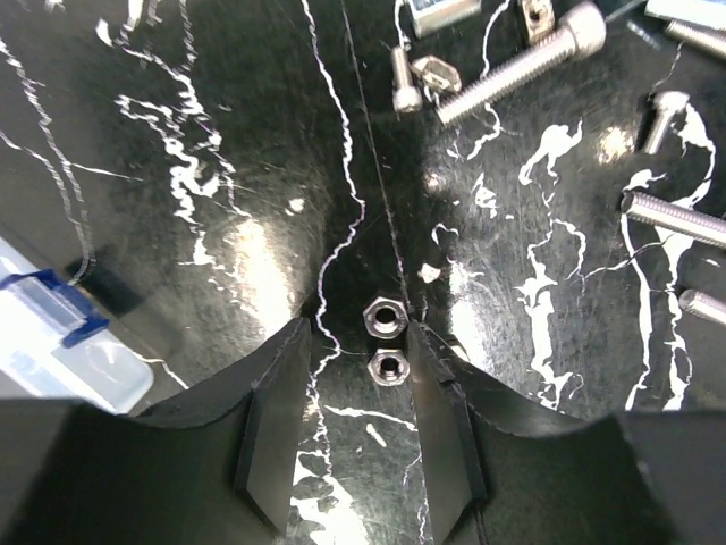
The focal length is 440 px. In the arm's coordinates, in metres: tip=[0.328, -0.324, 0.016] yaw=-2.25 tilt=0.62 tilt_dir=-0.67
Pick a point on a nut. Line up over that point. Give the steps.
Nut: at (389, 368)
Spot straight below the gripper: (359, 329)
Gap right in the picture ≈ 0.011 m
Gap up in the picture ≈ -0.015 m
Picture right, in the arm's axes = (cos(yaw), sin(yaw)) = (cos(-2.25), sin(-2.25)) = (-0.628, -0.778)
Picture up, in the arm's axes = (-sin(yaw), cos(yaw)) = (0.778, -0.628)
Move = gap right * picture right + gap up * picture up = 0.011 * (-0.628, -0.778) + (-0.015) * (0.778, -0.628) = (-0.019, 0.001) m
New position = tip + move = (0.328, -0.324) + (-0.019, 0.001) = (0.309, -0.323) m
Distance to move = sqrt((-0.019)^2 + 0.001^2) = 0.019 m
Already lined up (within 0.02 m)? 0.019 < 0.02, so yes
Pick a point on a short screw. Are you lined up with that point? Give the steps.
Short screw: at (669, 102)
Spot straight below the gripper: (359, 329)
Gap right in the picture ≈ 0.088 m
Gap up in the picture ≈ 0.074 m
Picture right, in the arm's axes = (cos(yaw), sin(yaw)) = (cos(-2.25), sin(-2.25)) = (-0.628, -0.778)
Picture up, in the arm's axes = (-sin(yaw), cos(yaw)) = (0.778, -0.628)
Move = gap right * picture right + gap up * picture up = 0.088 * (-0.628, -0.778) + 0.074 * (0.778, -0.628) = (0.002, -0.115) m
New position = tip + move = (0.328, -0.324) + (0.002, -0.115) = (0.330, -0.439) m
Distance to move = sqrt(0.002^2 + (-0.115)^2) = 0.115 m
Lined up (within 0.02 m)? 0.115 >= 0.02, so no
